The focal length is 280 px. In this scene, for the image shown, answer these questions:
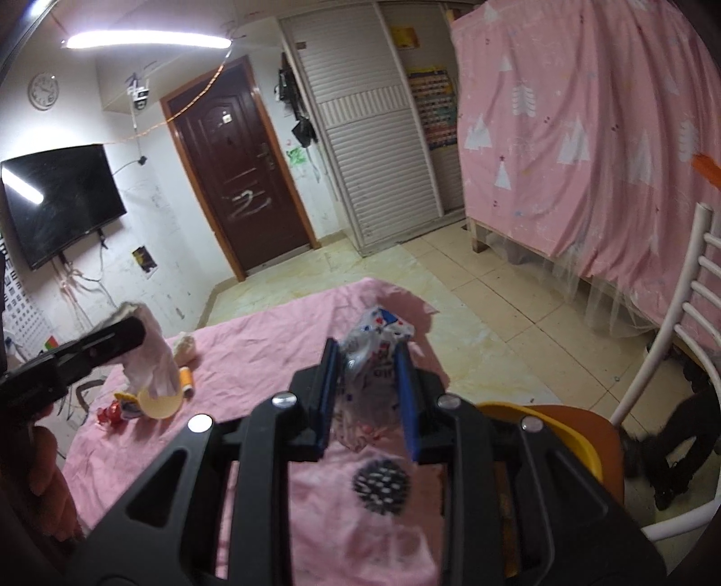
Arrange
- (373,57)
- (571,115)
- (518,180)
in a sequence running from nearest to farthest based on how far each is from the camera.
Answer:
1. (571,115)
2. (518,180)
3. (373,57)

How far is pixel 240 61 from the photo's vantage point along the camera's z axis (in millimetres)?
1684

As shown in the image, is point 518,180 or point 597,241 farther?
point 518,180

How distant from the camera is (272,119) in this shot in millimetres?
2020

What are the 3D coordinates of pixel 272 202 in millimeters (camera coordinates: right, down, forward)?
(-864, -756, 2407)

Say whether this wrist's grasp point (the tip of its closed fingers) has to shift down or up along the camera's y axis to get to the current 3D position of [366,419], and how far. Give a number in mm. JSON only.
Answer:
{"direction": "down", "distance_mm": 19}

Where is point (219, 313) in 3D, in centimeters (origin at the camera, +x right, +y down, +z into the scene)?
(-127.7, 25.8, 218.1)

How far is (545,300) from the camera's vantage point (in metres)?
1.196

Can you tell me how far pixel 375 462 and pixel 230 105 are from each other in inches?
107.24

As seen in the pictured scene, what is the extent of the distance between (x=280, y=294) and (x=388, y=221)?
3.350 feet

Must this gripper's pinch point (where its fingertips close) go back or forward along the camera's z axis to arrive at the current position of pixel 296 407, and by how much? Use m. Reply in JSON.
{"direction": "back", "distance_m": 0.053}

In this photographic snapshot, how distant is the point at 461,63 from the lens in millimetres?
1155

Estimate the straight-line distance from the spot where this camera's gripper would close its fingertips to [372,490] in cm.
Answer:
10.6

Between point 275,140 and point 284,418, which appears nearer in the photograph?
point 284,418

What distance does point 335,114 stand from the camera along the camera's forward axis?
5.396 ft

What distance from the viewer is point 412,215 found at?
7.030ft

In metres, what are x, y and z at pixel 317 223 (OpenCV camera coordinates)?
(-0.462, -0.576, 2.594)

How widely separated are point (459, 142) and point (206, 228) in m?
2.265

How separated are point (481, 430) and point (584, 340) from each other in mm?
1273

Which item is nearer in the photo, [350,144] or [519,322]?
[519,322]

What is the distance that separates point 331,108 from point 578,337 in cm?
197.1

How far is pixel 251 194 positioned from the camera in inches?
91.21

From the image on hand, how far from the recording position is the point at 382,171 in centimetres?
191.8

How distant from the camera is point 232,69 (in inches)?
67.26

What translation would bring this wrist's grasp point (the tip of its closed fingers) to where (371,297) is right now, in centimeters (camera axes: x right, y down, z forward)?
(0.7, -1.9, 22.6)

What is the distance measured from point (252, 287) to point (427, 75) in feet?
7.721

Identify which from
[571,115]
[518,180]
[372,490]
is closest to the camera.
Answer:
[372,490]
